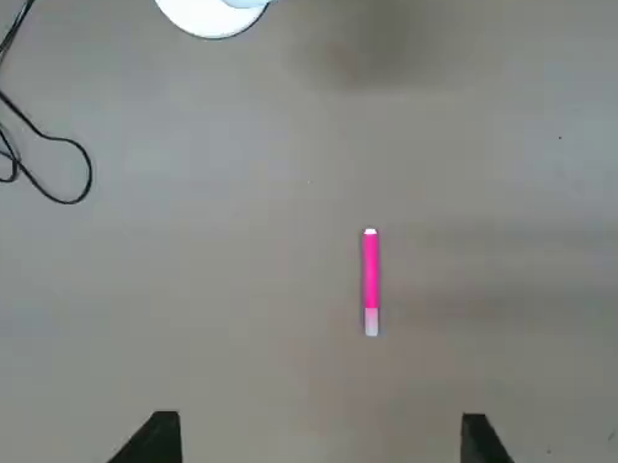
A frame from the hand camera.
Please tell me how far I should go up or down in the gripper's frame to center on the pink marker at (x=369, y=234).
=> Up 3.4 centimetres
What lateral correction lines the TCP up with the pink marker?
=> Right 2.6 centimetres
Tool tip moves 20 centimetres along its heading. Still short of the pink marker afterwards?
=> Yep
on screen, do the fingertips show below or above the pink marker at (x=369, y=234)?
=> Below
